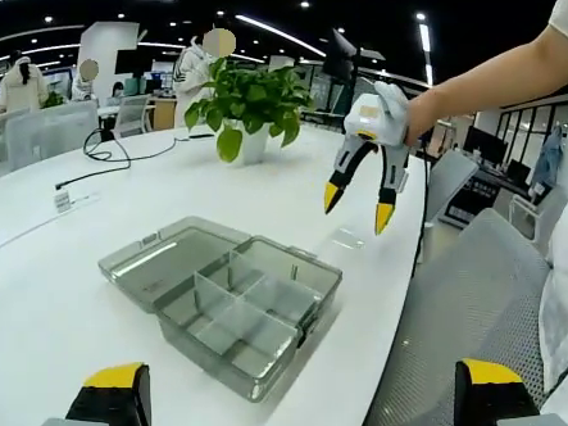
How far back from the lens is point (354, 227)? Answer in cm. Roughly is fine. About 50 centimeters.
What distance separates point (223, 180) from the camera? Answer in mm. About 634 millimeters.
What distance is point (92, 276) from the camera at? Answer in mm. About 275 millimeters.
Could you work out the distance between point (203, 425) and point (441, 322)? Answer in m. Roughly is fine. About 0.25 meters.
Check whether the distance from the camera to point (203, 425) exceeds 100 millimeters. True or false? True.
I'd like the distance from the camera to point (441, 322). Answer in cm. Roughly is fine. About 24 centimeters.
